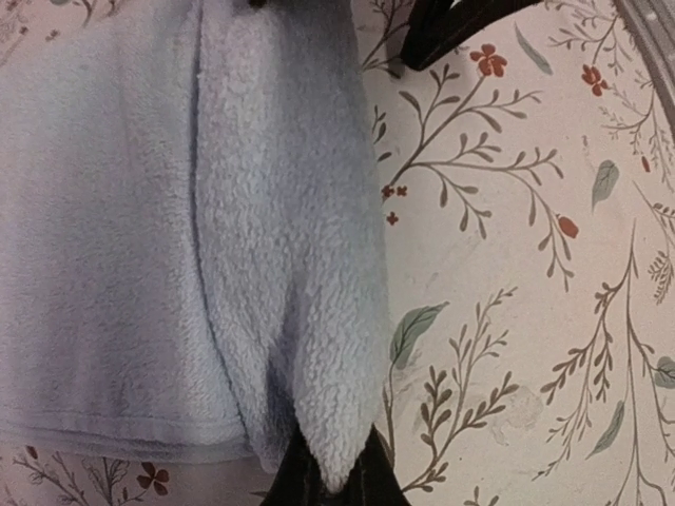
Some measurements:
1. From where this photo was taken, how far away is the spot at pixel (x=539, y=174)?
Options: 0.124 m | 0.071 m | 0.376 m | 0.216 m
0.124 m
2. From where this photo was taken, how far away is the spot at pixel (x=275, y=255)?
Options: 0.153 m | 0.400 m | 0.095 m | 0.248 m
0.095 m
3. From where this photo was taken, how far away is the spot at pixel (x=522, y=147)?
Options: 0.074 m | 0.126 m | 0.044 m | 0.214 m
0.126 m
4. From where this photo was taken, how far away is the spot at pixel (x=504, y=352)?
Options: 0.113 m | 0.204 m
0.113 m
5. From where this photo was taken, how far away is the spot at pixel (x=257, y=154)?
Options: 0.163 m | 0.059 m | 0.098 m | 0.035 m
0.098 m
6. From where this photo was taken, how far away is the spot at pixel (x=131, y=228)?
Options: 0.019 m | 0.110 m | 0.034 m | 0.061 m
0.110 m
